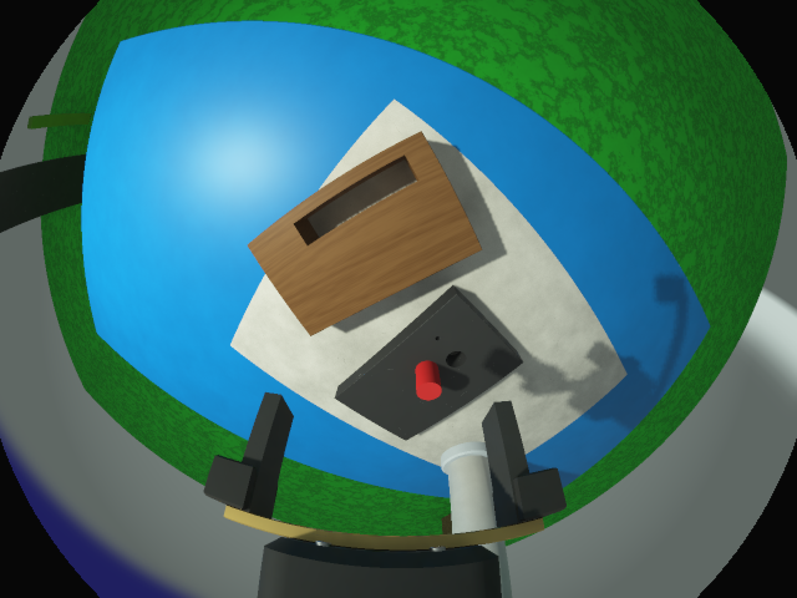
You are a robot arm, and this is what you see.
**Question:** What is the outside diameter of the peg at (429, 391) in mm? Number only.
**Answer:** 24

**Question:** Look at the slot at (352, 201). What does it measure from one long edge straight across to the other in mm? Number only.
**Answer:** 22

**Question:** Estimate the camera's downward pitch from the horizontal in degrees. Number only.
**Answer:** 66

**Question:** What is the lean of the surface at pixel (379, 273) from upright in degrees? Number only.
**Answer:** 90

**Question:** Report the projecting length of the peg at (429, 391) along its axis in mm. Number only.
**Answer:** 33

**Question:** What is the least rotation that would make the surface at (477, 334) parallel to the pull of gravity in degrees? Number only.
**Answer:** 90

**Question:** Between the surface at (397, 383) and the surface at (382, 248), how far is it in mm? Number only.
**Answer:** 151

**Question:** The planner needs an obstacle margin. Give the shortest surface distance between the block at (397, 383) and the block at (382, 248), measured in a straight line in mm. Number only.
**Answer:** 30

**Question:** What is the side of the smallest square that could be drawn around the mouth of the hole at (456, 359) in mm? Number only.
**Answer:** 21

